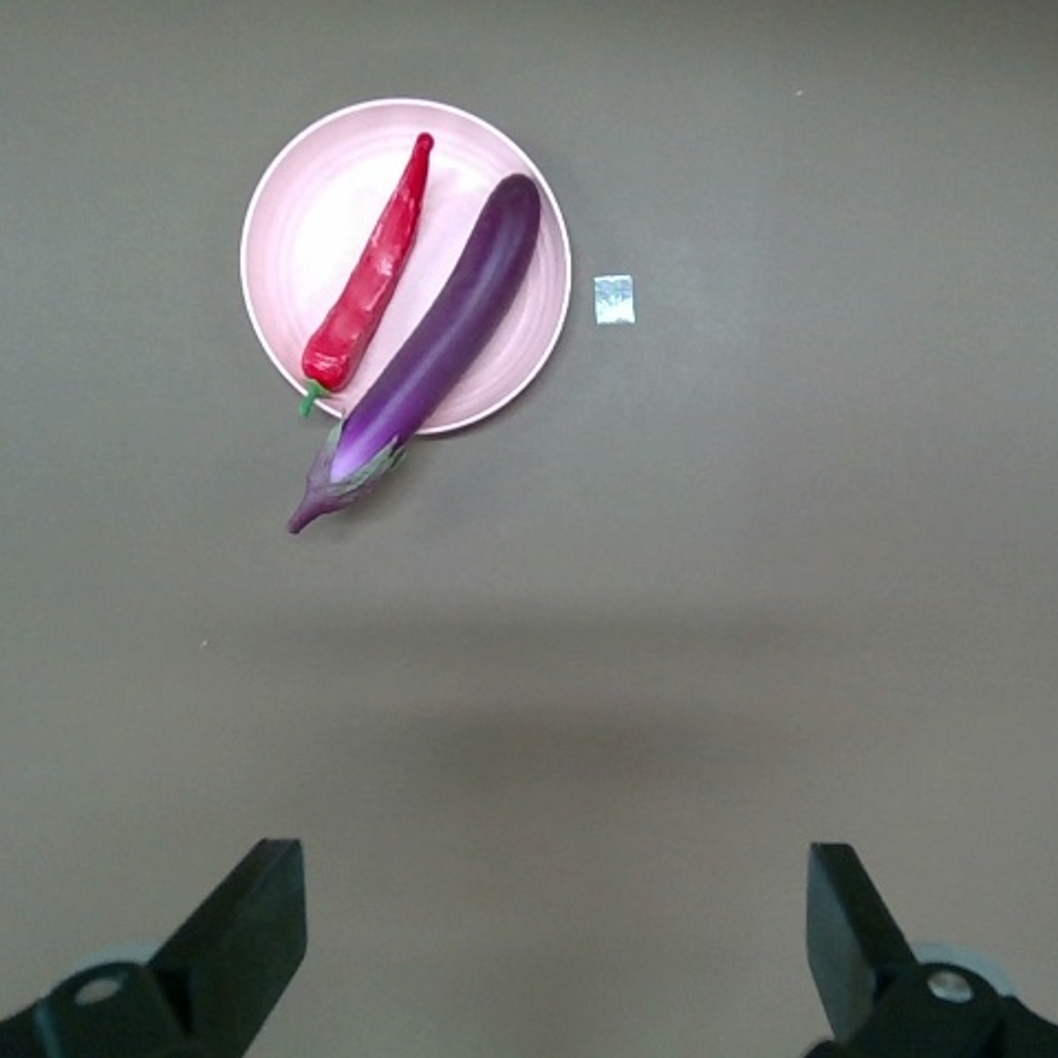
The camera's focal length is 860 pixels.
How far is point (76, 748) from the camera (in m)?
0.562
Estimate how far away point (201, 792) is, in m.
0.569
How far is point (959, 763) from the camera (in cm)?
59.3
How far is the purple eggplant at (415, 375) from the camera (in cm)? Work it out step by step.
Actual size: about 22.8 cm
Opposite edges: (325, 512), (538, 193)
Apparent size = sqrt((538 - 325)^2 + (512 - 193)^2) = 384 px
Distance from the camera = focal length * actual size / apparent size = 860 * 22.8 / 384 = 51.1 cm
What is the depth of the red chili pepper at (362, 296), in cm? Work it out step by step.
Actual size: about 16.1 cm
Opposite edges: (302, 412), (426, 174)
Apparent size = sqrt((426 - 302)^2 + (412 - 174)^2) = 268 px
Distance from the camera = focal length * actual size / apparent size = 860 * 16.1 / 268 = 51.7 cm
